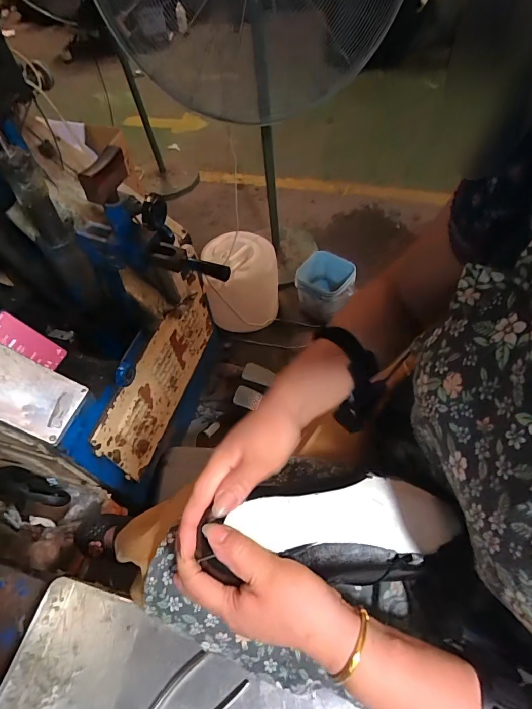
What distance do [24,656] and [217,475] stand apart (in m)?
0.37

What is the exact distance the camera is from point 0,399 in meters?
0.71

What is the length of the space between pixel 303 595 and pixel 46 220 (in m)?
0.74

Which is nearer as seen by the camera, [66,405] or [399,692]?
[399,692]

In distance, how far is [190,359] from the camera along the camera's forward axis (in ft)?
4.06

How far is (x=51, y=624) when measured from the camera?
0.47m

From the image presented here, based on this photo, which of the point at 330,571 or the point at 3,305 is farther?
the point at 3,305

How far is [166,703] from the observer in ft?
1.37

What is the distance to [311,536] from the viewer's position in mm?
326

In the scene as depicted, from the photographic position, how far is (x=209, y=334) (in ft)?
4.43

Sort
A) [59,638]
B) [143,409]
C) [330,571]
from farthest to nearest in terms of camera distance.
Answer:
1. [143,409]
2. [59,638]
3. [330,571]

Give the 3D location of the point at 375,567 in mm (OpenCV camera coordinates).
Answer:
(94, 183, 331)

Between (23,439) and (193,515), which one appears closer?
(193,515)

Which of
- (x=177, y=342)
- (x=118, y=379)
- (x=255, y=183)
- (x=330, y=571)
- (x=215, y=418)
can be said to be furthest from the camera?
(x=255, y=183)

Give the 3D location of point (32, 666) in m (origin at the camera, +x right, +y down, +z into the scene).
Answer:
(-0.270, 0.361, 0.445)

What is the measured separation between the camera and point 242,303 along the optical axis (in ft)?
4.95

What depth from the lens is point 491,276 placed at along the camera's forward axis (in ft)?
0.81

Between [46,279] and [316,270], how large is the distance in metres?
1.07

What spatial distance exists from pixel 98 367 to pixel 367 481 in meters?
0.71

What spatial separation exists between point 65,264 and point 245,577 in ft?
2.36

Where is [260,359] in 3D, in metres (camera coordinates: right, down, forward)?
(-0.025, 0.020, 1.626)

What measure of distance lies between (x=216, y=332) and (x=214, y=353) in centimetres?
8.6

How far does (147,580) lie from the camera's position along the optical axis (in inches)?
15.53
